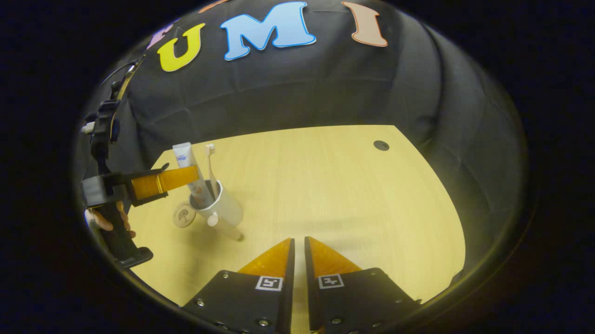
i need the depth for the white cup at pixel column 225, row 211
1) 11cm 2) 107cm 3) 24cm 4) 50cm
3)
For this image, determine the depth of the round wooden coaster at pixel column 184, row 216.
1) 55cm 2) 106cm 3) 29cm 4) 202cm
3)
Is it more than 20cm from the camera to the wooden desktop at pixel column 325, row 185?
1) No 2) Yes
2)
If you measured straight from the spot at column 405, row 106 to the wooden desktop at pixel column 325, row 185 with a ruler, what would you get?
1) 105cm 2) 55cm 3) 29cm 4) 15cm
2)
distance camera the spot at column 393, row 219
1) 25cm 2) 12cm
1)
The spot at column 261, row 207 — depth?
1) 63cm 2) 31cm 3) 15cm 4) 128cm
2)
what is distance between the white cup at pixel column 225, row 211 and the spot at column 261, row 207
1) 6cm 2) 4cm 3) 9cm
3)
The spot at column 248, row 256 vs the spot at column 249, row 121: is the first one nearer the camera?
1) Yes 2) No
1)
